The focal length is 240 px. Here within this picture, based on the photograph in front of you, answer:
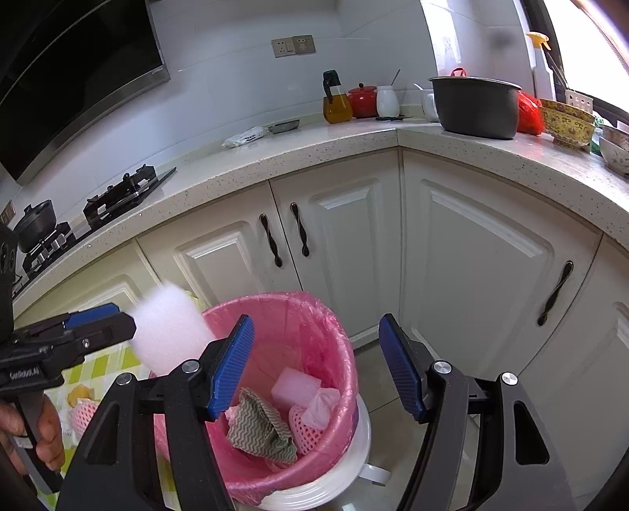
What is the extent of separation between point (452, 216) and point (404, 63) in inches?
21.35

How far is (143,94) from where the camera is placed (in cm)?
59.4

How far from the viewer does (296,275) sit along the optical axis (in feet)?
1.86

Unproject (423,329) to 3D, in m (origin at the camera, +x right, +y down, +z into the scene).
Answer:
(0.343, 0.223, 0.696)

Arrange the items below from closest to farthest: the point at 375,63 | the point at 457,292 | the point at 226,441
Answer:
the point at 226,441 → the point at 457,292 → the point at 375,63

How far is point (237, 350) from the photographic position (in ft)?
0.31

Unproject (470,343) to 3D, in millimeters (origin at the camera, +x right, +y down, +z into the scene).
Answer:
(370, 199, 468)

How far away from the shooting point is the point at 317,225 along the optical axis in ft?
1.70

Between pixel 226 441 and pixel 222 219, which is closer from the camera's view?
pixel 226 441

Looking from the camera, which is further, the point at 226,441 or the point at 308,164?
the point at 308,164

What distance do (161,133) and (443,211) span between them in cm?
99.1

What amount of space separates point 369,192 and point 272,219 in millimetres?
223

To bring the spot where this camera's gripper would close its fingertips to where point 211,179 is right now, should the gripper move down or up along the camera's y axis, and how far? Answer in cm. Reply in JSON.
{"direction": "up", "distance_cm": 17.2}

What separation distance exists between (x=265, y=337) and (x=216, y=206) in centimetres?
25.4

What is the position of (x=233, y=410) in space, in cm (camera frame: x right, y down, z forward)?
(-12.5, 23.1, 30.3)

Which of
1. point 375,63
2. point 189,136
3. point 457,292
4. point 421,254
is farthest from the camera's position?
point 189,136

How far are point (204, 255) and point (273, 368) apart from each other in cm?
26.2

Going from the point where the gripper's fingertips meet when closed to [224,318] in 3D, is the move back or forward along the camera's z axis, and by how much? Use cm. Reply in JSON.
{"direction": "forward", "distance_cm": 17.8}

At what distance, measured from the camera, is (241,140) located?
27.99 inches

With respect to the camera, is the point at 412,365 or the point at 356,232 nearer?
the point at 412,365

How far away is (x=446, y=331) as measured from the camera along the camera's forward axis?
1.860 ft

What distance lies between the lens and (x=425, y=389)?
6.9cm

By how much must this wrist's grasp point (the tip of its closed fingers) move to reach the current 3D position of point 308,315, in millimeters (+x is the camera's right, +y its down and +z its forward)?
(-10, 25, 138)

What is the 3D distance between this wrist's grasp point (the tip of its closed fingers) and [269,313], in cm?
19.2

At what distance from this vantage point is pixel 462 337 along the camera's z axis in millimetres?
499

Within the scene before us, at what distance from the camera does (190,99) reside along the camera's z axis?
2.261ft

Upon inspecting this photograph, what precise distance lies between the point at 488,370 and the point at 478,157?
0.47 metres
